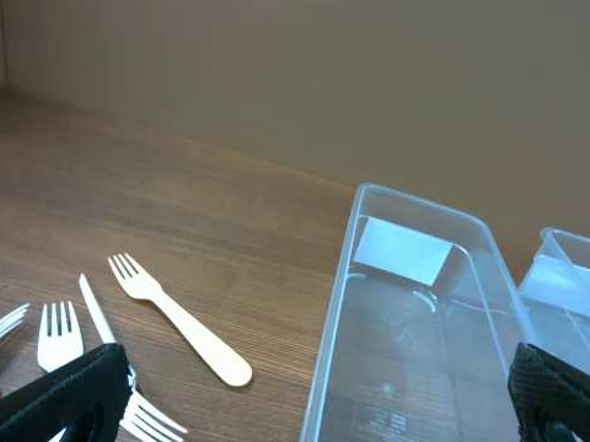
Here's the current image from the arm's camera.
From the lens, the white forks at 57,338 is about 28.3 cm away.
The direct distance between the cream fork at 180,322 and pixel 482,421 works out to 24.8 cm.
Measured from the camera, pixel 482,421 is 29.9 cm away.
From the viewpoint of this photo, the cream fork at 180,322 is 31.5 cm away.
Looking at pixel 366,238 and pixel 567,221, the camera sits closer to pixel 366,238.
